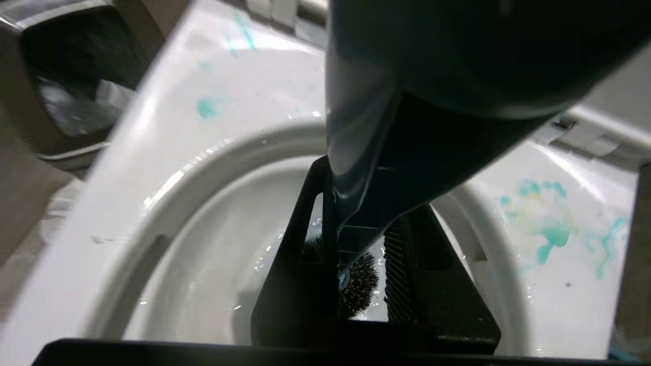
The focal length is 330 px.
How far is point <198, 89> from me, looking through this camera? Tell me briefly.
Maybe 0.237 m.
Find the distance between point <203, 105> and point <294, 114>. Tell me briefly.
Around 0.065 m, point to point.
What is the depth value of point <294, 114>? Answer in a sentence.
The depth is 0.243 m.
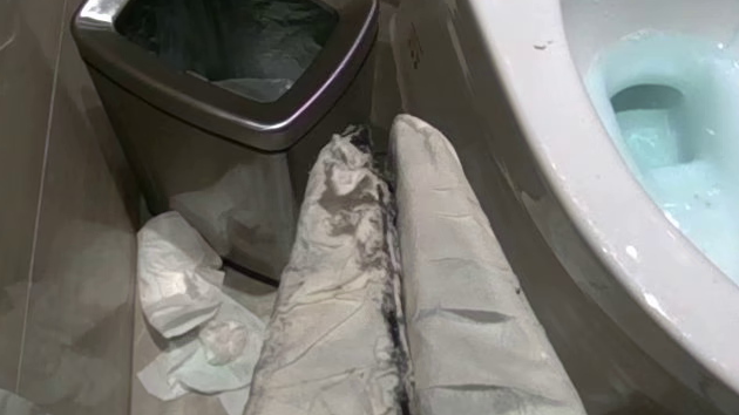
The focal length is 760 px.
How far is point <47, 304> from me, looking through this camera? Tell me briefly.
Maybe 0.522 m.
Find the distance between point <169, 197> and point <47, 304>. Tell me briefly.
Around 0.239 m, point to point.
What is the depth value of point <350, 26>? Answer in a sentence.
The depth is 0.616 m.
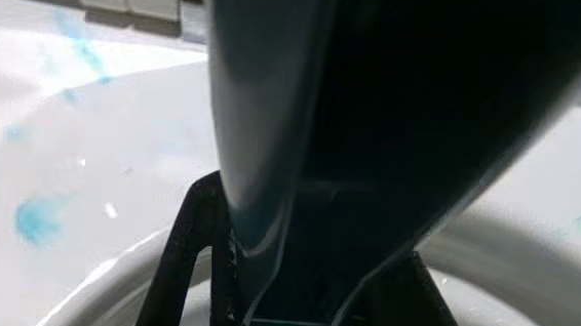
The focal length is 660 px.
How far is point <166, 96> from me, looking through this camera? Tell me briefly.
Maybe 0.249 m.
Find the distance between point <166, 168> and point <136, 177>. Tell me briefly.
Around 0.012 m, point to point.
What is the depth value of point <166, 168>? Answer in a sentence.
The depth is 0.237 m.
